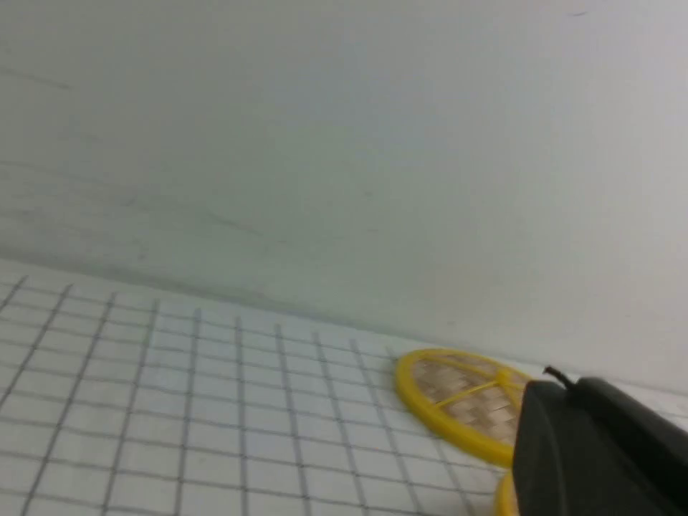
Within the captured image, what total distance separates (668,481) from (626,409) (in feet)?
0.051

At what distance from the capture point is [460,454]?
1.809 feet

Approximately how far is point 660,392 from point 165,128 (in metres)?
0.702

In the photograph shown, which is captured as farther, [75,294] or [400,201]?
[400,201]

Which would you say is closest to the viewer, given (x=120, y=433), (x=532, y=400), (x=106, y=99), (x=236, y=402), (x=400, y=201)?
(x=532, y=400)

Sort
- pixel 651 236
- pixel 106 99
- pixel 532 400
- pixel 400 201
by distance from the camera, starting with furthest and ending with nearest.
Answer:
pixel 651 236 → pixel 400 201 → pixel 106 99 → pixel 532 400

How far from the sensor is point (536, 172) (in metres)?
0.725

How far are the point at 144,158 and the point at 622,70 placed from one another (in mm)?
503

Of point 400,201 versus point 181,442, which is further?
point 400,201

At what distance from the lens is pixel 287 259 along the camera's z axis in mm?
708

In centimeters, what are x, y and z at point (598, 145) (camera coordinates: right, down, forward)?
(27.7, -12.3, 72.7)

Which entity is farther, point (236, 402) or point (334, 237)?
point (334, 237)

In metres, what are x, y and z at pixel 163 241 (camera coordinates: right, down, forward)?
(-0.190, -0.017, 0.674)

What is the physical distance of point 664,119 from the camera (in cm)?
73.1

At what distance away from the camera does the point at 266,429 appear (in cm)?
49.9

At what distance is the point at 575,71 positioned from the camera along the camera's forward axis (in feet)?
2.263

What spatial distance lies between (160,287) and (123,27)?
0.263 m

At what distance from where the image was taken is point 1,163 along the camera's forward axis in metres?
0.615

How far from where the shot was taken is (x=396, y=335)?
2.523 ft

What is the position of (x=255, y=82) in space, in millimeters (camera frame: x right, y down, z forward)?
(-86, -172, 630)

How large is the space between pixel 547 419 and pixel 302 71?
1.893 feet

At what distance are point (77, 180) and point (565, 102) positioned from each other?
1.672ft

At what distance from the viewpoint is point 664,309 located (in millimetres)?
829
